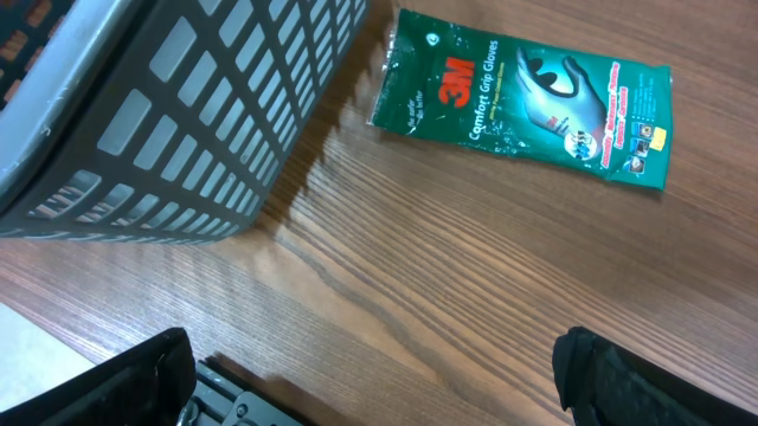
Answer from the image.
[request] what length is the packet
Answer in cm. A rough figure will do. Digits only.
[reply] 29
